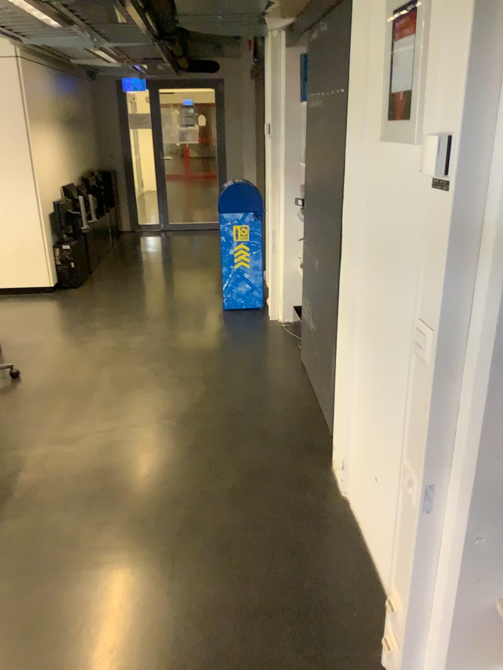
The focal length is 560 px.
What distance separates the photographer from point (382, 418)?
1858 millimetres

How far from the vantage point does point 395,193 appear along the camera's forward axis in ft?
5.37

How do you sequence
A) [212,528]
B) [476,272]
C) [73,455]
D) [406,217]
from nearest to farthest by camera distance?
[476,272] → [406,217] → [212,528] → [73,455]

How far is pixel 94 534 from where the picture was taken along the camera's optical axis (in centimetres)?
224

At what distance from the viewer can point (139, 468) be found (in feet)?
8.73

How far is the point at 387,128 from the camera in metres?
1.67

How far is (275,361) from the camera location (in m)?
3.82

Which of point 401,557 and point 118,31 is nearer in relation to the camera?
point 401,557

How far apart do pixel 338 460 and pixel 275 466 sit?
0.32 metres

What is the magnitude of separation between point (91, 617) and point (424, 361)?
1419 mm

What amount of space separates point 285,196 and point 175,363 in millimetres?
1599

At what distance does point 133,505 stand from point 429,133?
74.3 inches

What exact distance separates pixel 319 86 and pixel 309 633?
2729 millimetres

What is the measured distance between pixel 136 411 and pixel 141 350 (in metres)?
0.88

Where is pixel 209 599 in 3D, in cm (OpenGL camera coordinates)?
(-14, -94, -193)

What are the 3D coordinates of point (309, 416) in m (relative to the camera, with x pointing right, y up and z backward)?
(0.33, -0.50, -3.12)

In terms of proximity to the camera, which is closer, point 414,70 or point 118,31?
point 414,70

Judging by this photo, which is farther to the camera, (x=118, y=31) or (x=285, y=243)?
(x=285, y=243)

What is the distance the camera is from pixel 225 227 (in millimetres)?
4633

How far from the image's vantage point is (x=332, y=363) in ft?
8.84

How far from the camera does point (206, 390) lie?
343 cm

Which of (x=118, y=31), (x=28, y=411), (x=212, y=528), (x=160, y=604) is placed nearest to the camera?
(x=160, y=604)

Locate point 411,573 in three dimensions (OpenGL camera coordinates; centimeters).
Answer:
(41, -63, -142)
